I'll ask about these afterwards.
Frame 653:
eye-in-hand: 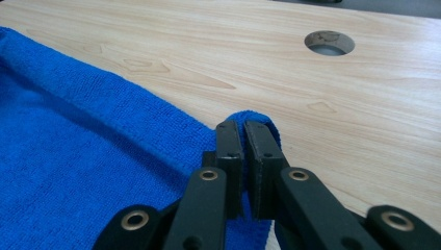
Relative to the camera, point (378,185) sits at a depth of 137 mm.
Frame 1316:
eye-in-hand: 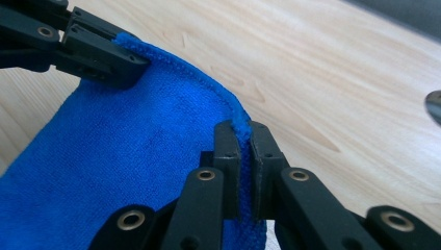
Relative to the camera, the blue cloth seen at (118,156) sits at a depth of 123 mm.
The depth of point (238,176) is 77 mm.
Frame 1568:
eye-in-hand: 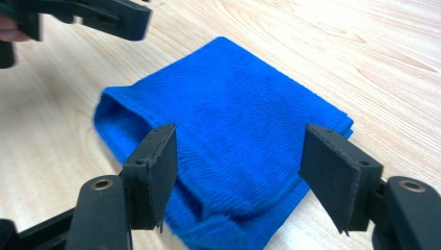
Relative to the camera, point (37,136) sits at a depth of 195 mm.
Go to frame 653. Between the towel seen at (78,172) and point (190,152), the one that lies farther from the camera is the towel seen at (78,172).
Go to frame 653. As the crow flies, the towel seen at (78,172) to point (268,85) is 164 mm.
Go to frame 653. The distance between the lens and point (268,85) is 203 mm.
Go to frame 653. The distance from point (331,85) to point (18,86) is 291 mm.
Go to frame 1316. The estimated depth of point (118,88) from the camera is 112 mm.
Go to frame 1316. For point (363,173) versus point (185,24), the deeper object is point (185,24).
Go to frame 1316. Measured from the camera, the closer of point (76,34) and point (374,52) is point (76,34).
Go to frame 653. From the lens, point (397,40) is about 230 mm away.
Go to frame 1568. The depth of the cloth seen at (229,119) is 173 mm.
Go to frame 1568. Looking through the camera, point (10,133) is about 198 mm away.
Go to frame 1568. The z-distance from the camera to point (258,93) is 178 mm.
